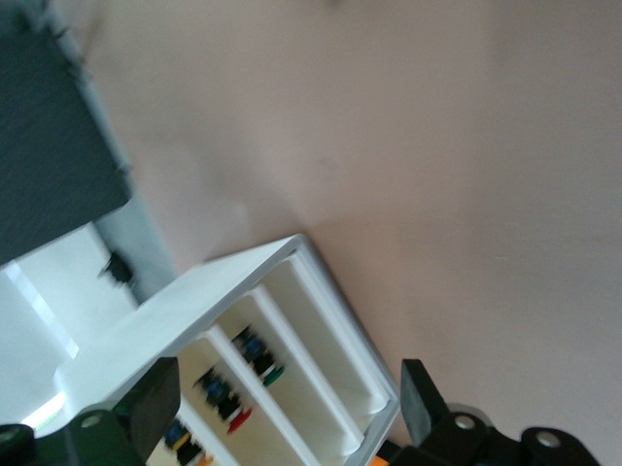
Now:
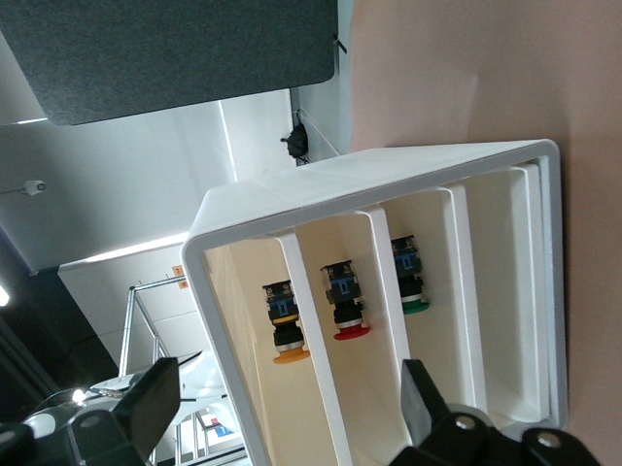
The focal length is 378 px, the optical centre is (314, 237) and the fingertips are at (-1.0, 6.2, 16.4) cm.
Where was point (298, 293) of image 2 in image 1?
[184, 414]
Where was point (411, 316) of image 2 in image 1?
[275, 383]
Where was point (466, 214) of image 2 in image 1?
[271, 300]
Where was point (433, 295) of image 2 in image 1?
[283, 360]
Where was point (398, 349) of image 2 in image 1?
[276, 414]
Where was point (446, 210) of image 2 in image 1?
[259, 302]
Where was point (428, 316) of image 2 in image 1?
[287, 374]
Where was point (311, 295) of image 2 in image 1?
[192, 411]
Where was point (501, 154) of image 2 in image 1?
[274, 255]
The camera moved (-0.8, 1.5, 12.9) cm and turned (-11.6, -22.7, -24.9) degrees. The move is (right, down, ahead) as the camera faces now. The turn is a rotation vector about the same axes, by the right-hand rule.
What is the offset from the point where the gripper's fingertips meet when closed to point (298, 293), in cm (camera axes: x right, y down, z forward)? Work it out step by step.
In image 1: (184, 414)
Lens distortion: small
Without the rotation = (184, 414) rotated by (11.6, 22.7, 24.9) degrees = (299, 289)
Shift in y = 289 - 293 = -4 px, too small to triangulate
Estimated depth ~ 26.5 cm
Right of the camera = (x - centre x) * depth / focal length = (298 - 314) * 26.5 / 378 = -1.1 cm
Down from the camera = (y - centre y) * depth / focal length = (293 - 237) * 26.5 / 378 = 3.9 cm
From the fingertips = (right, down, depth) - fingertips = (-1.1, 3.9, 26.5) - (-1.0, 6.2, 16.4) = (-0.1, -2.3, 10.1) cm
Between the fingers? no
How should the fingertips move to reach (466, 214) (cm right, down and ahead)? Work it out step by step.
In image 1: (271, 300)
Lens distortion: small
Without the rotation = (271, 300) rotated by (11.6, 22.7, 24.9) degrees = (413, 234)
Shift in x = 413 - 466 = -53 px
Pixels from centre = 413 - 314 = 99 px
Depth = (focal length * move right - pixels from centre * move ahead) / shift = (378 * (-0.8) - 99 * 12.9) / (-53) = (-302.4 - 1277.1) / (-53) = -1579.5 / (-53) = 29.8 cm
Right of the camera = (x - centre x) * depth / focal length = (466 - 314) * 29.8 / 378 = 12.0 cm
Down from the camera = (y - centre y) * depth / focal length = (214 - 237) * 29.8 / 378 = -1.8 cm
From the fingertips = (right, down, depth) - fingertips = (12.0, -1.8, 29.8) - (-1.0, 6.2, 16.4) = (13.0, -8.0, 13.4) cm
Between the fingers? no
